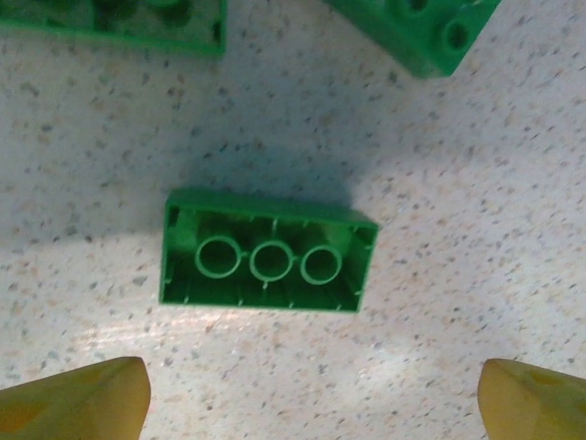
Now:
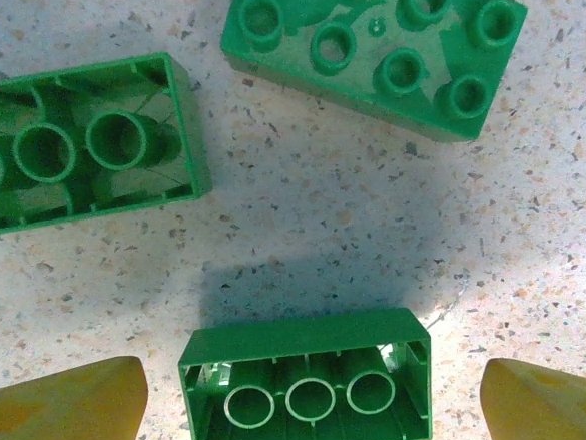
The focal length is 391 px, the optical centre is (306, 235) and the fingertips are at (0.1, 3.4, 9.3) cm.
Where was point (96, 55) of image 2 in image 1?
out of view
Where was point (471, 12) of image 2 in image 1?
out of view
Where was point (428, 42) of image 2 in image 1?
out of view
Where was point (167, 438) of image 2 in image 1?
[118, 290]
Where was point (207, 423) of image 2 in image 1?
[174, 268]
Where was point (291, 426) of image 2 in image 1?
[246, 285]
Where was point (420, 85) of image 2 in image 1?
[425, 14]
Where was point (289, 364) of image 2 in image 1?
[255, 232]
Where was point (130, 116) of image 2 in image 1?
out of view
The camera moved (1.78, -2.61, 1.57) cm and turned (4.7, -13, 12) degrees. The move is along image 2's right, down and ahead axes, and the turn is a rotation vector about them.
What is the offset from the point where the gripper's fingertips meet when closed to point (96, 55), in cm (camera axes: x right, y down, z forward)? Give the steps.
In image 1: out of view, so can't triangulate
Depth ≈ 10.1 cm
Right of the camera = (x - centre x) · depth / focal length = (96 - 306) · 10.1 / 391 = -5.4 cm
Down from the camera = (y - centre y) · depth / focal length = (55 - 235) · 10.1 / 391 = -4.6 cm
From the fingertips = (right, down, depth) - fingertips = (-5.4, -4.6, 10.1) - (0.1, 3.4, 9.3) = (-5.5, -8.0, 0.8) cm
Between the fingers? no
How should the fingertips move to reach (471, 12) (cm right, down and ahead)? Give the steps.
In image 1: out of view, so can't triangulate
Depth ≈ 8.6 cm
Right of the camera = (x - centre x) · depth / focal length = (471 - 306) · 8.6 / 391 = 3.6 cm
Down from the camera = (y - centre y) · depth / focal length = (12 - 235) · 8.6 / 391 = -4.9 cm
From the fingertips = (right, down, depth) - fingertips = (3.6, -4.9, 8.6) - (0.1, 3.4, 9.3) = (3.5, -8.3, -0.7) cm
Between the fingers? no
